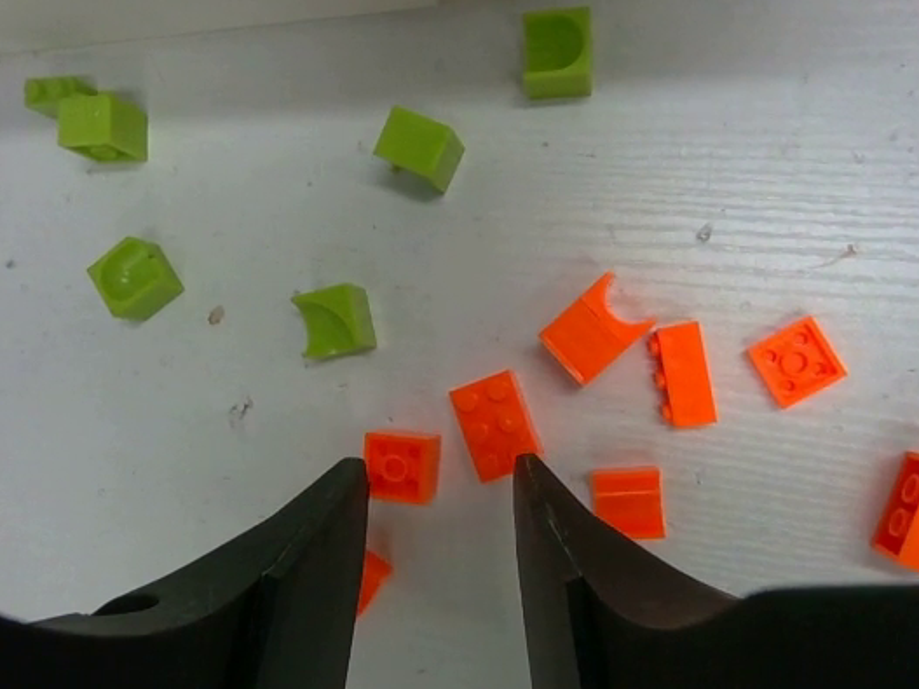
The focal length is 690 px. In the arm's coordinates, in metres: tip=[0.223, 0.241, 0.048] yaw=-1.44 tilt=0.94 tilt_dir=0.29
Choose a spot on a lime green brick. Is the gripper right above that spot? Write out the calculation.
Lime green brick: pixel (136, 281)
Going straight down, the gripper lands at: (466, 462)
Offset right in the image: about -0.087 m
Offset up in the image: about 0.049 m
Image right, in the arm's axes = (cos(yaw), sin(yaw)) = (cos(-1.44), sin(-1.44)) = (0.130, -0.991)
Image up, in the arm's axes = (-sin(yaw), cos(yaw)) = (0.991, 0.130)
Move = offset right * image right + offset up * image up = -0.087 * (0.130, -0.991) + 0.049 * (0.991, 0.130) = (0.037, 0.093) m
Target = tip + move = (0.223, 0.241) + (0.037, 0.093) = (0.260, 0.334) m
Distance to move = sqrt(0.037^2 + 0.093^2) = 0.100 m
Lined up (within 0.02 m)? 0.100 >= 0.02, so no
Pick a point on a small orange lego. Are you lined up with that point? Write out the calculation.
Small orange lego: pixel (489, 407)
Going straight down, the gripper lands at: (466, 462)
Offset right in the image: about 0.007 m
Offset up in the image: about 0.013 m
Image right, in the arm's axes = (cos(yaw), sin(yaw)) = (cos(-1.44), sin(-1.44)) = (0.130, -0.991)
Image up, in the arm's axes = (-sin(yaw), cos(yaw)) = (0.991, 0.130)
Move = offset right * image right + offset up * image up = 0.007 * (0.130, -0.991) + 0.013 * (0.991, 0.130) = (0.014, -0.005) m
Target = tip + move = (0.223, 0.241) + (0.014, -0.005) = (0.237, 0.236) m
Distance to move = sqrt(0.014^2 + (-0.005)^2) = 0.015 m
Lined up (within 0.02 m)? 0.015 < 0.02, so yes
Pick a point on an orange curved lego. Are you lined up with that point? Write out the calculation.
Orange curved lego: pixel (586, 337)
Going straight down, the gripper lands at: (466, 462)
Offset right in the image: about 0.031 m
Offset up in the image: about 0.028 m
Image right, in the arm's axes = (cos(yaw), sin(yaw)) = (cos(-1.44), sin(-1.44)) = (0.130, -0.991)
Image up, in the arm's axes = (-sin(yaw), cos(yaw)) = (0.991, 0.130)
Move = offset right * image right + offset up * image up = 0.031 * (0.130, -0.991) + 0.028 * (0.991, 0.130) = (0.032, -0.027) m
Target = tip + move = (0.223, 0.241) + (0.032, -0.027) = (0.255, 0.214) m
Distance to move = sqrt(0.032^2 + (-0.027)^2) = 0.042 m
Lined up (within 0.02 m)? 0.042 >= 0.02, so no
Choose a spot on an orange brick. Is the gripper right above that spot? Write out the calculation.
Orange brick: pixel (625, 494)
Going straight down, the gripper lands at: (466, 462)
Offset right in the image: about 0.038 m
Offset up in the image: about -0.008 m
Image right, in the arm's axes = (cos(yaw), sin(yaw)) = (cos(-1.44), sin(-1.44)) = (0.130, -0.991)
Image up, in the arm's axes = (-sin(yaw), cos(yaw)) = (0.991, 0.130)
Move = offset right * image right + offset up * image up = 0.038 * (0.130, -0.991) + (-0.008) * (0.991, 0.130) = (-0.003, -0.039) m
Target = tip + move = (0.223, 0.241) + (-0.003, -0.039) = (0.220, 0.202) m
Distance to move = sqrt((-0.003)^2 + (-0.039)^2) = 0.039 m
Lined up (within 0.02 m)? 0.039 >= 0.02, so no
